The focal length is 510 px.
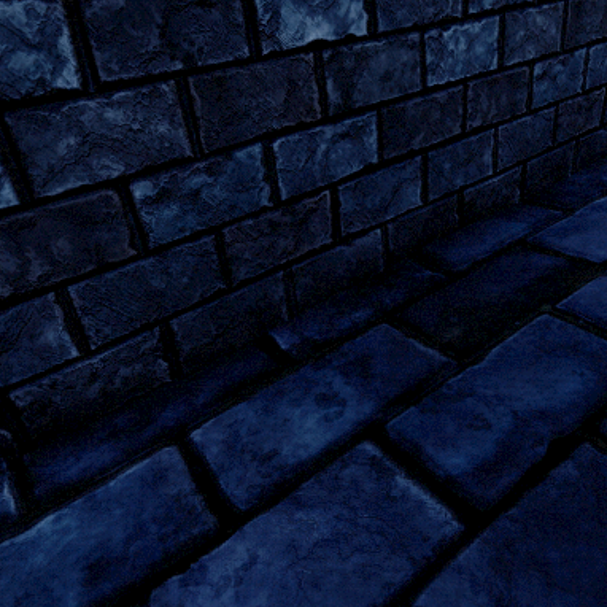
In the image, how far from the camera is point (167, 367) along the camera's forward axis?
136 cm

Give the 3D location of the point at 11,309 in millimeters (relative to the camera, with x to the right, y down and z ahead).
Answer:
(-606, 4, 1075)

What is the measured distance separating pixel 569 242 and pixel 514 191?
357 mm

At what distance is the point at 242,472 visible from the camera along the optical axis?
1.08 meters

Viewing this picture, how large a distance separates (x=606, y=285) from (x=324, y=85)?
1.00m

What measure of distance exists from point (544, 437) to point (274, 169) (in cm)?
87

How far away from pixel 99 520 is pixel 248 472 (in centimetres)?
29

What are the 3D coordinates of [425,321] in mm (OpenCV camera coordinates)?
(348, 43, 1464)

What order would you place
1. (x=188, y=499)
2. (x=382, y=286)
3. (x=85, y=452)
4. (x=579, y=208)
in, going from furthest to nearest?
(x=579, y=208) → (x=382, y=286) → (x=85, y=452) → (x=188, y=499)

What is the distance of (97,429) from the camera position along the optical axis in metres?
1.27

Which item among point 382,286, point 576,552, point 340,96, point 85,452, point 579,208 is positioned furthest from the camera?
point 579,208

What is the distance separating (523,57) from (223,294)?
4.40 feet

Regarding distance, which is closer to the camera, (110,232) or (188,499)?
(188,499)

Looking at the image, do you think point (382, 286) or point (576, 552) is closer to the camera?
point (576, 552)

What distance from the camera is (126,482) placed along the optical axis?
1103 mm

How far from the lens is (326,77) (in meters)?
1.28

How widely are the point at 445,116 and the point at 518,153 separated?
476 mm

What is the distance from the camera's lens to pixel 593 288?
1476 mm

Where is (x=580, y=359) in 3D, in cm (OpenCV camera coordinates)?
(66, 13, 122)

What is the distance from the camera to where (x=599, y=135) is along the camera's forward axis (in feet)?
7.19

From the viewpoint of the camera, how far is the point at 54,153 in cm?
99

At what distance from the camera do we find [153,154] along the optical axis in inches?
43.6

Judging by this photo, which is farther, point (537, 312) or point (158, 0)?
point (537, 312)
